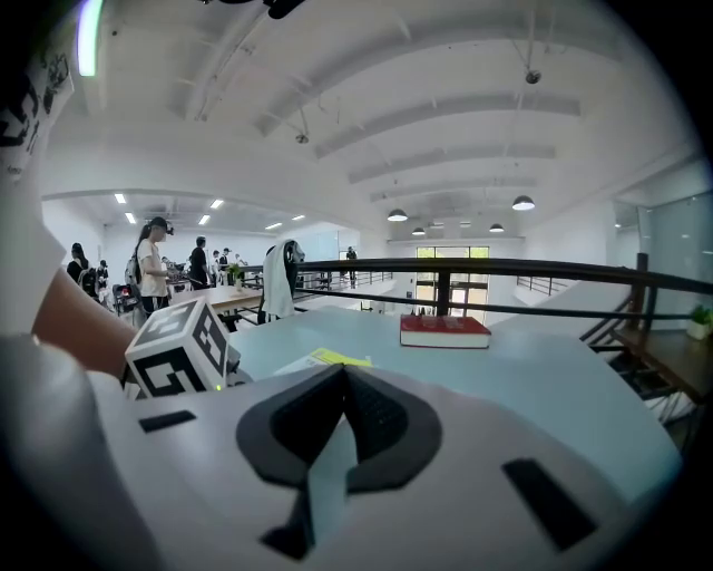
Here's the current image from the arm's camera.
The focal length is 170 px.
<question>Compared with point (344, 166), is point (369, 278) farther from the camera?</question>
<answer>Yes</answer>
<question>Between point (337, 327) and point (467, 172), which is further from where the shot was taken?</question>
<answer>point (467, 172)</answer>
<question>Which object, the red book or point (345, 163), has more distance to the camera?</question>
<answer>point (345, 163)</answer>
